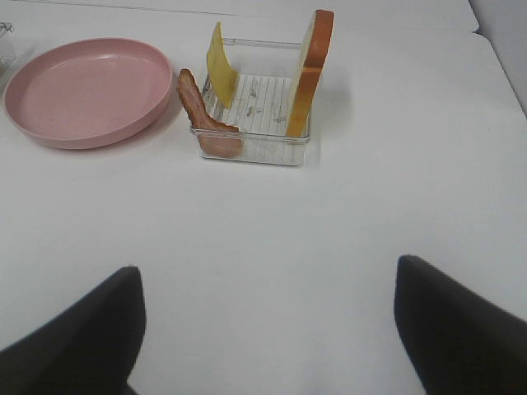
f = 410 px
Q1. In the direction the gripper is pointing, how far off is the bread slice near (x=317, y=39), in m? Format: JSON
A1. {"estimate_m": 0.324}

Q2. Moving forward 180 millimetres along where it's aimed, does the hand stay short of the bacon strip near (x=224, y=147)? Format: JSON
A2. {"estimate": true}

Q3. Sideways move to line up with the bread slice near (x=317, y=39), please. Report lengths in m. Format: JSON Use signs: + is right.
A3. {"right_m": 0.059}

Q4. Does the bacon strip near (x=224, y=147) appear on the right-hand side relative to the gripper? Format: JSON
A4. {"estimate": false}

